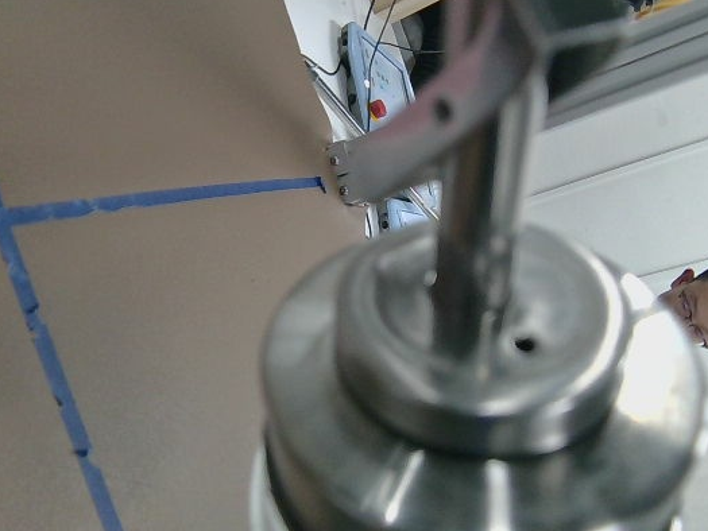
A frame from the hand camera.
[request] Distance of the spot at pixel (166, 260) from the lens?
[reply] It's 16.4 inches away.
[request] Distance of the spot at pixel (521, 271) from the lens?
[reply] It's 4.7 inches away.
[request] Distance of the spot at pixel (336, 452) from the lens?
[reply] It's 4.1 inches away.
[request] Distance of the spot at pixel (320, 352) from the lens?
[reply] It's 4.6 inches away.
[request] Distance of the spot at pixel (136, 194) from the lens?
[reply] It's 16.1 inches away.
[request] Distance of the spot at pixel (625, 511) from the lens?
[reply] It's 3.9 inches away.
